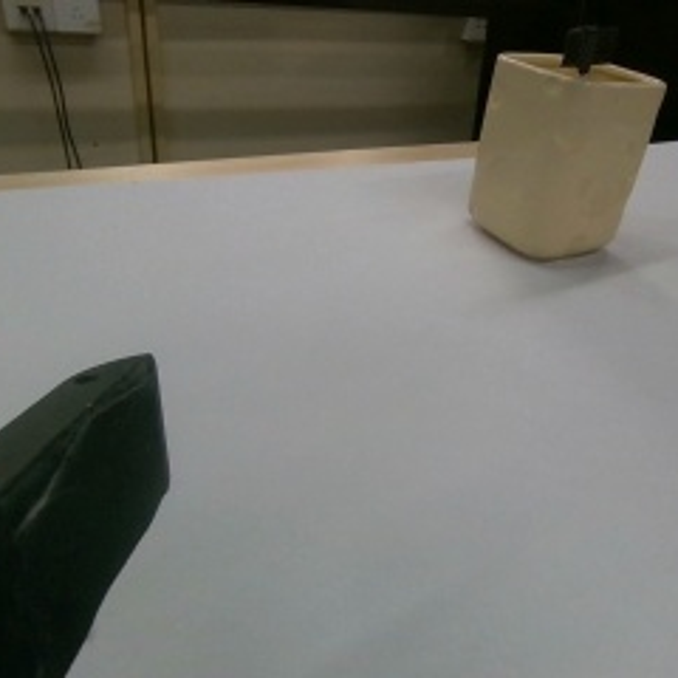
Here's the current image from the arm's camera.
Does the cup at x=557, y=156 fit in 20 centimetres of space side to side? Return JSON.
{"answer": true}
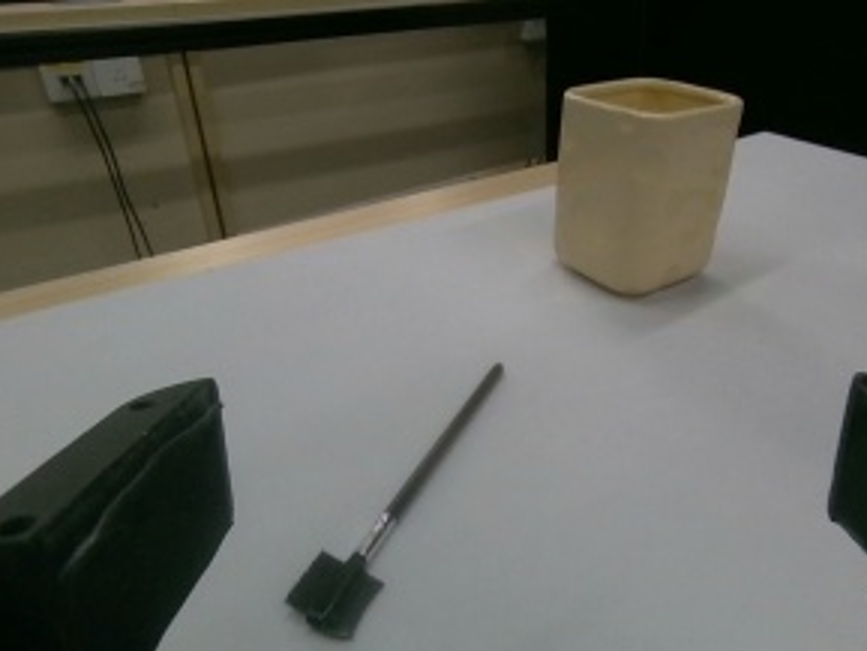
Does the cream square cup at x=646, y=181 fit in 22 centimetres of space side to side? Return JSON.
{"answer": true}
